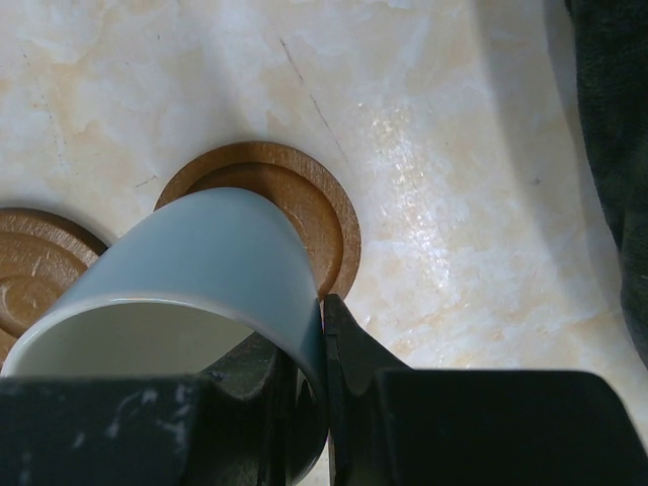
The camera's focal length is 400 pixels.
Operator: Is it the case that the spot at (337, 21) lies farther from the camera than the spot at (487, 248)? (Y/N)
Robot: N
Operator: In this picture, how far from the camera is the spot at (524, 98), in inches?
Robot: ~7.9 in
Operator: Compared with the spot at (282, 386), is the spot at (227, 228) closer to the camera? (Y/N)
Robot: N
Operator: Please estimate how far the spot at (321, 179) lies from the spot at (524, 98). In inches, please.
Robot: ~4.4 in
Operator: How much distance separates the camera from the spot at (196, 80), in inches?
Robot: ~7.4 in
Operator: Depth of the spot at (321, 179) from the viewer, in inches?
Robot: ~7.7 in
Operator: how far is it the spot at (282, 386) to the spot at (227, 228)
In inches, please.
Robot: ~2.5 in
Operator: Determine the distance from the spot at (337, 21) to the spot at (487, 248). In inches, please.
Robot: ~5.7 in
